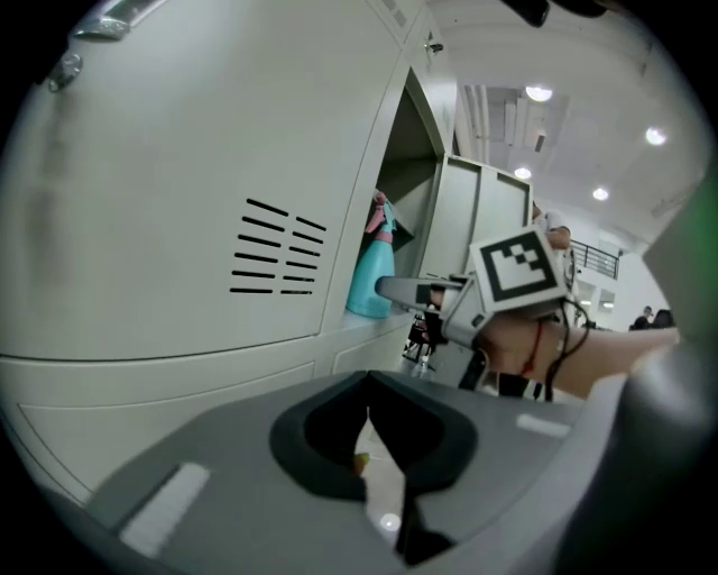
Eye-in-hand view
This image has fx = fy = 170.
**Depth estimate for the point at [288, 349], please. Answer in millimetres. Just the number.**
136

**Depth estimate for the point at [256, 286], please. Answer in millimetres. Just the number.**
103

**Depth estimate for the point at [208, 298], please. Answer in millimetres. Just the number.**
80

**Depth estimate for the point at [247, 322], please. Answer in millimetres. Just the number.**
103

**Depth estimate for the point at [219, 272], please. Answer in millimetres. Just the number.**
82

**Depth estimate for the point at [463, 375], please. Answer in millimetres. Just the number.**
129

